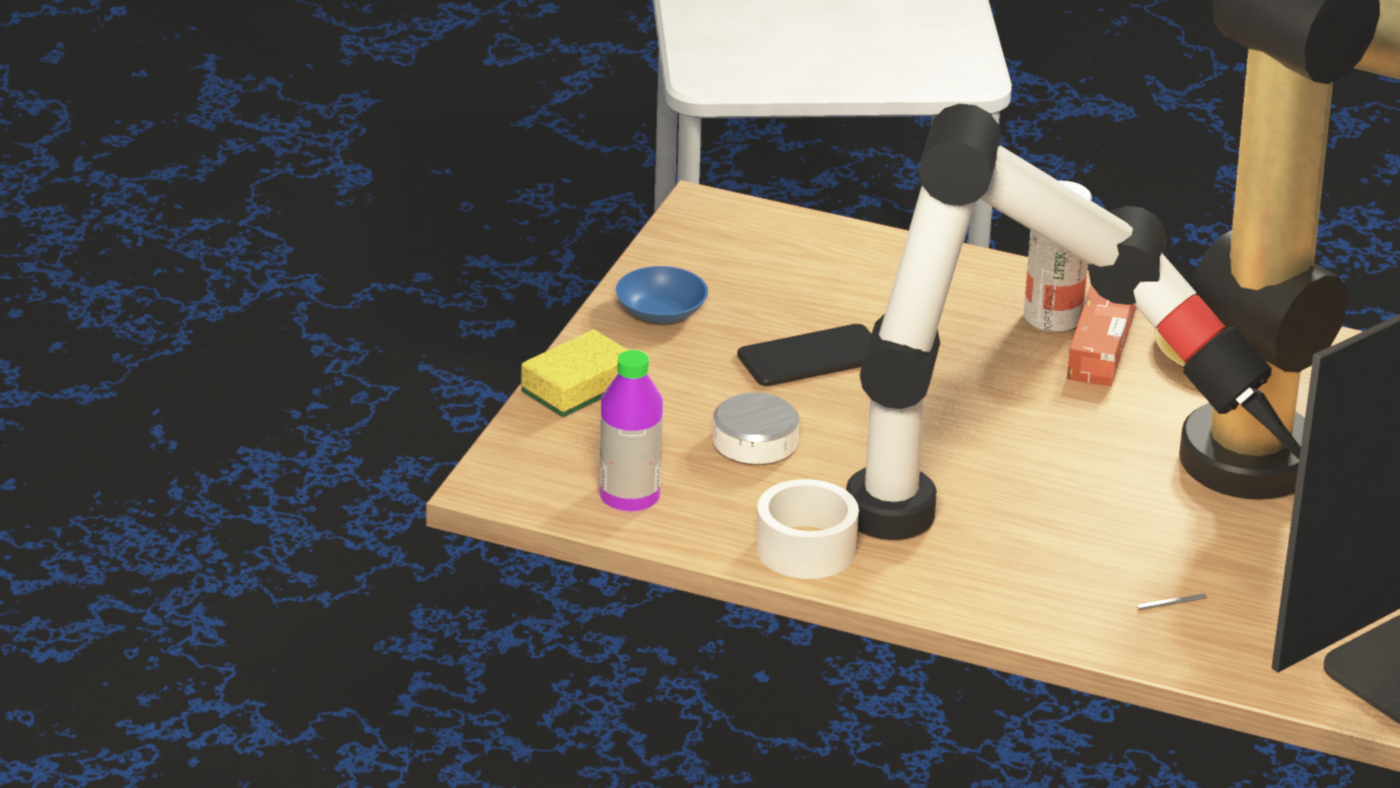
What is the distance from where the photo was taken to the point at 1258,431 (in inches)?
154.69

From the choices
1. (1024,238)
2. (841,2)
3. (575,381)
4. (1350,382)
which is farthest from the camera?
(1024,238)

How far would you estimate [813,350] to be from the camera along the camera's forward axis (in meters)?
4.13

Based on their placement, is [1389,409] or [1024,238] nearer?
[1389,409]

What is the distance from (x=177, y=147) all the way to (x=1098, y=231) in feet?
7.83

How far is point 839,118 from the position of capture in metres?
5.98

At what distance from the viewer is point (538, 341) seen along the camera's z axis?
5446 millimetres

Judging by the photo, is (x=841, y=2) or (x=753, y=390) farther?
(x=841, y=2)

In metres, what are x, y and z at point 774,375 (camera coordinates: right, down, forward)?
(0.075, -0.019, 4.088)

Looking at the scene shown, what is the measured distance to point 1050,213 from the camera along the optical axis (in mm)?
3719

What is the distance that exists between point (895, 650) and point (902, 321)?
1.20m

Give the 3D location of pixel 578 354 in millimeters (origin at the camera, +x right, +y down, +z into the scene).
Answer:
(-122, -40, 4061)

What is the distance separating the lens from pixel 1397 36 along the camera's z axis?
12.383 feet

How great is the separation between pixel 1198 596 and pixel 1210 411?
27.3 cm

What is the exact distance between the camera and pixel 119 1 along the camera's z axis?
20.396 feet

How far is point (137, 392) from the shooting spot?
17.438 ft

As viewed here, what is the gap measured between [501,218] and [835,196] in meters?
0.48

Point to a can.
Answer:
[755, 428]

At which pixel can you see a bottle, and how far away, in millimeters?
(631, 436), 3848 millimeters
